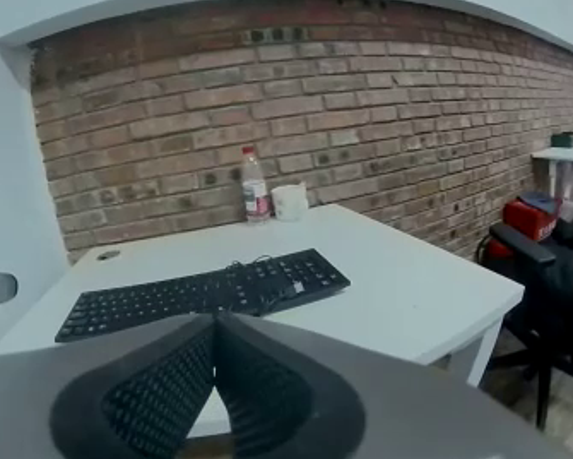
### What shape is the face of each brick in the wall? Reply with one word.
Rectangular

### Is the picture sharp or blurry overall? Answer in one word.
Blurry

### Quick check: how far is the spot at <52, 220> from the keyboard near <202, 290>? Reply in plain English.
distance from the spot at <52, 220> to the keyboard near <202, 290> is roughly 60.7 cm

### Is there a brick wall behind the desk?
Yes, there is.

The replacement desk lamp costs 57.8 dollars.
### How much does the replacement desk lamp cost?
57.8 dollars

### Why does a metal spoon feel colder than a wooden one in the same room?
Metal conducts heat away from your hand faster than wood does.

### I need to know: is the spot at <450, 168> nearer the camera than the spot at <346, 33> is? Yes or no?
no

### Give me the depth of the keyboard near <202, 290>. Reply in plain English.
The range from the camera to the keyboard near <202, 290> is 39.0 cm.

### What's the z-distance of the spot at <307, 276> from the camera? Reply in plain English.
The distance between the lens and the spot at <307, 276> is 41.7 cm.

